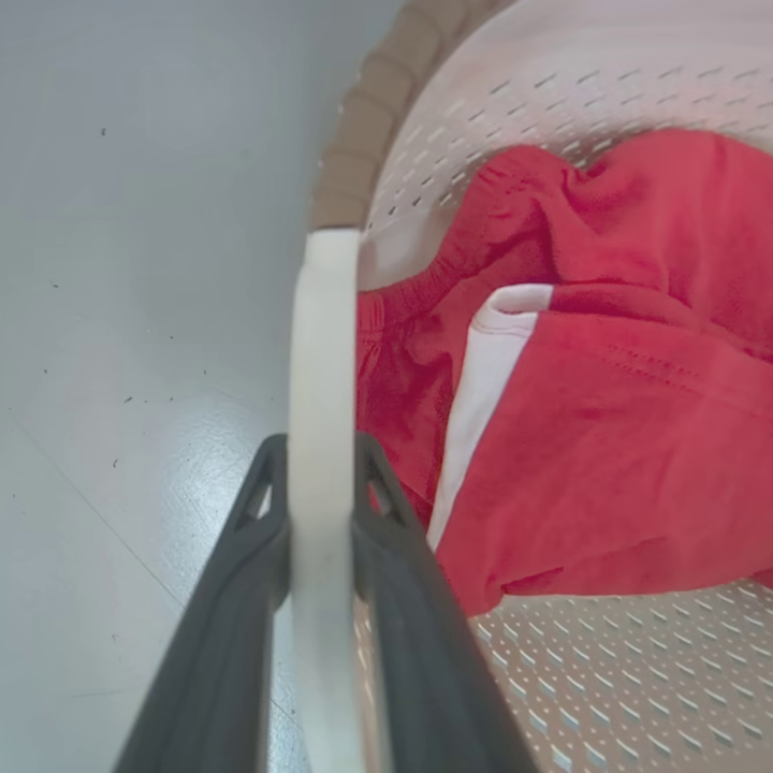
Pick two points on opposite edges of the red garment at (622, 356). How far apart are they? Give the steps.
True size ≈ 16.8 cm
Edges: (608, 152), (640, 593)
Apparent size = sqrt((640 - 608)^2 + (593 - 152)^2) = 442 px
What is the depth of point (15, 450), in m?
0.268
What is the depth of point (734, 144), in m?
0.187
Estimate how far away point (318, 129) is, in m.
0.244
